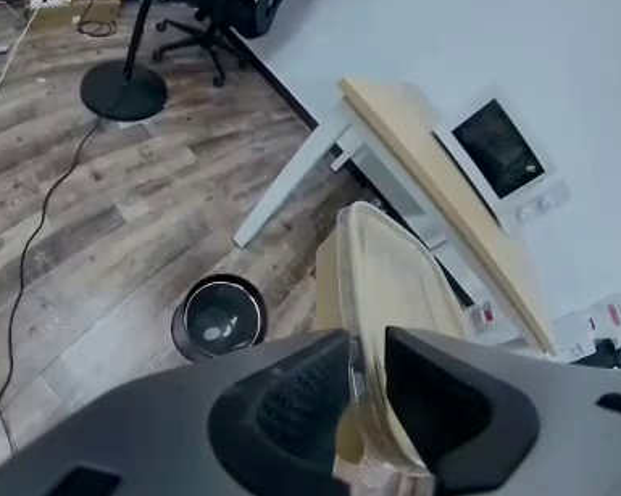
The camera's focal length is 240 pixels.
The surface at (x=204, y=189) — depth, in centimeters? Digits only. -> 110.6
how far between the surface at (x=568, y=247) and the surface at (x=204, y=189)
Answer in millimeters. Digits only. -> 2443
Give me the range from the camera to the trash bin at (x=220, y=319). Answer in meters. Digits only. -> 0.895
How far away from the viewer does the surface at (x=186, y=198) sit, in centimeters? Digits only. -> 104.0
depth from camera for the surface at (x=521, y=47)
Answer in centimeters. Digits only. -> 80.0
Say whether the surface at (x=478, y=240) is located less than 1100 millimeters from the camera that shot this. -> Yes
